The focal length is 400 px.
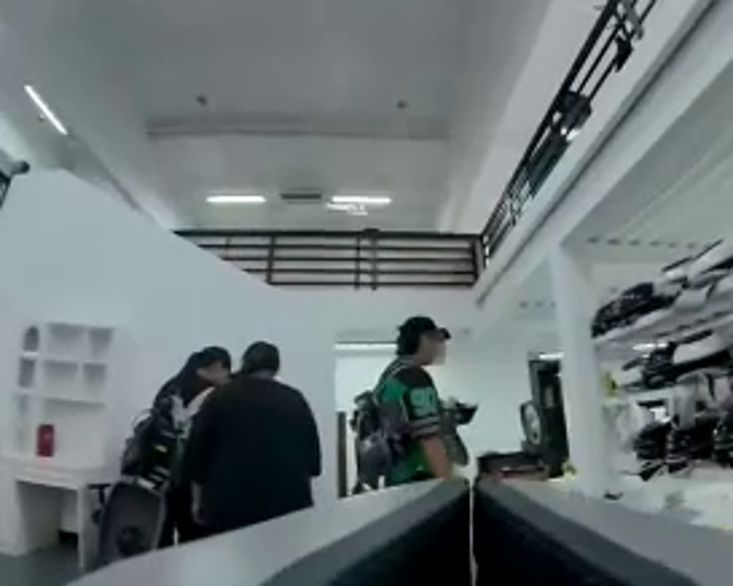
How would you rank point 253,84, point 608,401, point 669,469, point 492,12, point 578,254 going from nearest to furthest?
1. point 669,469
2. point 608,401
3. point 578,254
4. point 492,12
5. point 253,84

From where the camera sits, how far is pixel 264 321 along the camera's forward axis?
3767 millimetres

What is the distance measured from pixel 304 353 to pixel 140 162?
4305 millimetres

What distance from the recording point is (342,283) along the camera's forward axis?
529.6 centimetres

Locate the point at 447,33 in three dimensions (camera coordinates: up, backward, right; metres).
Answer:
(3.025, -4.147, 0.819)

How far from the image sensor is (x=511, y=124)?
4.717m

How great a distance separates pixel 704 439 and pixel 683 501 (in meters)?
0.673

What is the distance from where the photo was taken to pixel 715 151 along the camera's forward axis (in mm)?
1752

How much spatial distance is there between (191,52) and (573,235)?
4.826m

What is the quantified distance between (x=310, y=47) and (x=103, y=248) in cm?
316.1

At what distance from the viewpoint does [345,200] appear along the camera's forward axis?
269.61 inches

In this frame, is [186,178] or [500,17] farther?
[186,178]

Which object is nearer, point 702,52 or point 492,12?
point 702,52

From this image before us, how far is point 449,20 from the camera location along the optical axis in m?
3.967

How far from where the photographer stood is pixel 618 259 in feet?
9.732

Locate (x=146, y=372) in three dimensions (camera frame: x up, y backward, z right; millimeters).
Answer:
(-659, -3339, -1867)

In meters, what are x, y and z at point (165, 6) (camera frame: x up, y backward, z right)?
(3.073, -3.862, -2.364)

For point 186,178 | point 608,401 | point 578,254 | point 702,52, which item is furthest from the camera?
point 186,178

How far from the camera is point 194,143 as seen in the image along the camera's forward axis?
5.962 m

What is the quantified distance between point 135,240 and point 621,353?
167.38 inches

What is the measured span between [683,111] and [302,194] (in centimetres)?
607.1

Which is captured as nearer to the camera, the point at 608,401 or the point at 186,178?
the point at 608,401

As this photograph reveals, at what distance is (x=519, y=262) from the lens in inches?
145.03
